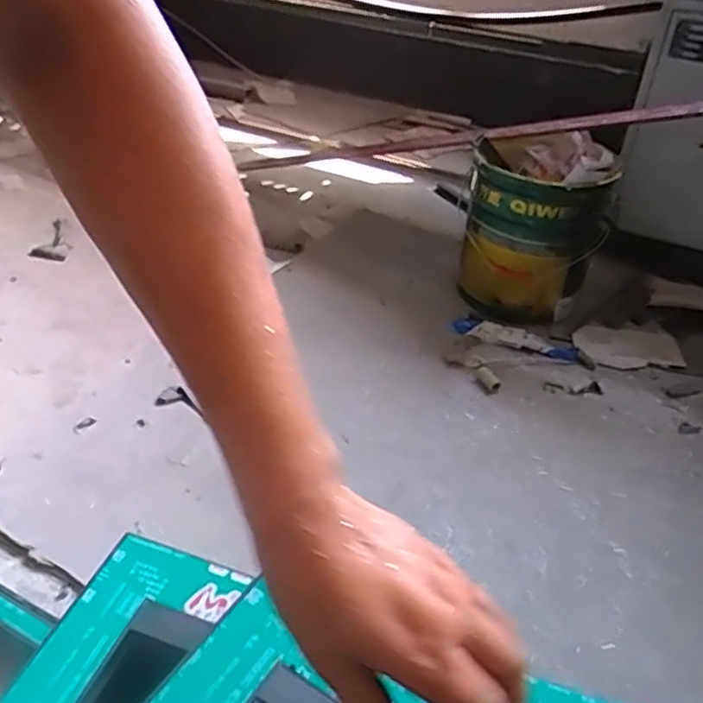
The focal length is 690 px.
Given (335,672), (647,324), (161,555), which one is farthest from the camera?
(647,324)

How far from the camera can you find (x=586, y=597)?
0.96 metres

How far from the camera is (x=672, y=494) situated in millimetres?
1116

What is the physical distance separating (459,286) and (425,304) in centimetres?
10.2

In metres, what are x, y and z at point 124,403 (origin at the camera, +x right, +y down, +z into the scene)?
(-0.398, 0.092, 1.217)

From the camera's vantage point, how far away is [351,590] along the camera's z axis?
293mm

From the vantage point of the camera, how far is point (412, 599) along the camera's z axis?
0.30 metres

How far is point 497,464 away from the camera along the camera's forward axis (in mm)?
1171

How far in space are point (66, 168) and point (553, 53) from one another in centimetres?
215.6

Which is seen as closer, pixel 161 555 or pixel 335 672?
pixel 335 672

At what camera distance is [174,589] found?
0.49 m

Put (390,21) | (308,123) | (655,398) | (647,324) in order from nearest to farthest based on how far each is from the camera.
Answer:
(655,398)
(647,324)
(390,21)
(308,123)

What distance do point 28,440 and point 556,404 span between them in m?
0.93

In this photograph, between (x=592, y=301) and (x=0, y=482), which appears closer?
(x=0, y=482)

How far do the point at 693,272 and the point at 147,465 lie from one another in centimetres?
129.9

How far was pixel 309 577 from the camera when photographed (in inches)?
11.81

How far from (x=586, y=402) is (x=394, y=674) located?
43.01 inches

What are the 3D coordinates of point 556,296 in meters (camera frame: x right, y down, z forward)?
(0.425, -0.114, 1.437)

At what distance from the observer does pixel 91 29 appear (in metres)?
0.25

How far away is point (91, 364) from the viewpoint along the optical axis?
1.30 metres

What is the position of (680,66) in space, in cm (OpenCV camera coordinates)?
(71.1, -61.4, 149.8)

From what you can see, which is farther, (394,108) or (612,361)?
(394,108)

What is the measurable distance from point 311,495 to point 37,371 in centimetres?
112.9
